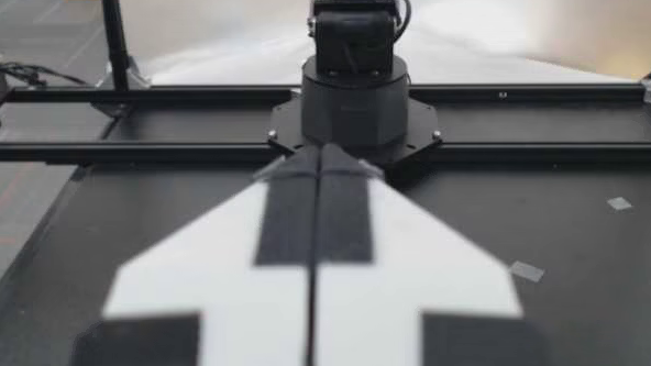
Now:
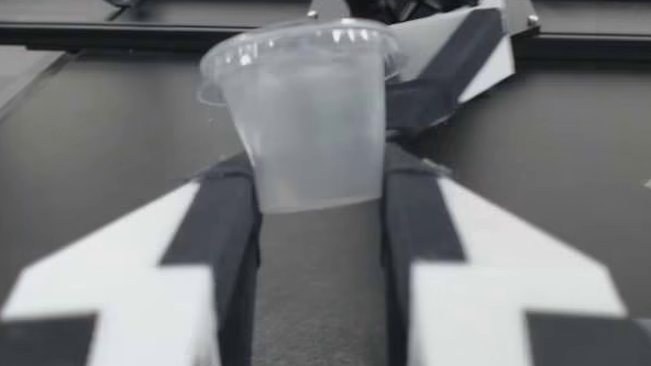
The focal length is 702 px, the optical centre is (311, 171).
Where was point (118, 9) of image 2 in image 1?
[112, 119]
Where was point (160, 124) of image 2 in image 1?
[169, 233]
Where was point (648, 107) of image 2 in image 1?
[518, 200]
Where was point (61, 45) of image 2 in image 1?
[76, 159]
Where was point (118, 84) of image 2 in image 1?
[129, 196]
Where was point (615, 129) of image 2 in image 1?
[493, 220]
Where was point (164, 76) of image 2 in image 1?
[163, 187]
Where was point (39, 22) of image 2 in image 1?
[56, 142]
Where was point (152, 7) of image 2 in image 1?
[139, 117]
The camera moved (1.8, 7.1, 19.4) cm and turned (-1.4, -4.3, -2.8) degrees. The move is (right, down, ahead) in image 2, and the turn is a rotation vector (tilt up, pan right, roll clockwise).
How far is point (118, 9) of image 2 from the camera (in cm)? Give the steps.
Same point in image 1: (112, 119)
Lens distortion: small
Without the rotation = (112, 119) rotated by (1.4, 4.3, 2.8) degrees = (171, 95)
Parallax in y = 95 - 9 = 86 px
Pixels from centre = 95 - 171 = -76 px
Depth = (focal length * move down - pixels from centre * move ahead) / parallax = (702 * 7.1 - (-76) * 19.4) / 86 = (4984.2 - (-1474.4)) / 86 = 6458.6 / 86 = 75.1 cm
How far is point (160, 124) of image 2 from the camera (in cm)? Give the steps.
Same point in image 1: (169, 233)
Lens distortion: small
Without the rotation = (169, 233) rotated by (1.4, 4.3, 2.8) degrees = (221, 209)
Parallax in y = 209 - 124 = 85 px
Pixels from centre = 209 - 171 = 38 px
Depth = (focal length * move down - pixels from centre * move ahead) / parallax = (702 * 7.1 - 38 * 19.4) / 85 = (4984.2 - 737.2) / 85 = 4247 / 85 = 50.0 cm
